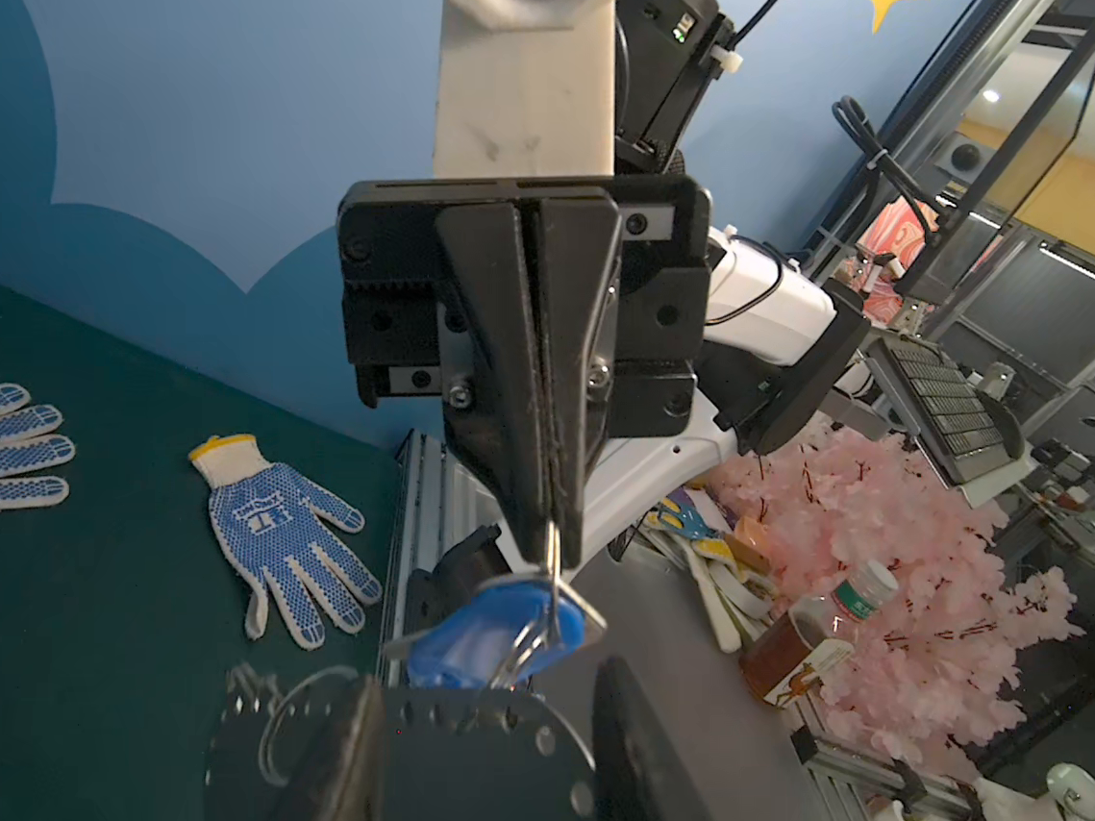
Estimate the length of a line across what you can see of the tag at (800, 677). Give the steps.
Physical size ≈ 10.7 cm
Opposite edges: (771, 703), (844, 641)
Size in pixels = √((844 − 771)² + (703 − 641)²) = 96 px
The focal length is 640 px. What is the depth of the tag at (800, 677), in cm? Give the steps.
Distance = focal length × physical size / size in pixels = 640 × 10.7 / 96 = 71.3 cm
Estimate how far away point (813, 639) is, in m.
0.72
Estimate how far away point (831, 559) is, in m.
0.88
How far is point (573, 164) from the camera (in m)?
0.17
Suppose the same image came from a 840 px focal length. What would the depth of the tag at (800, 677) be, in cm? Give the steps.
Distance = focal length × physical size / size in pixels = 840 × 10.7 / 96 = 93.6 cm
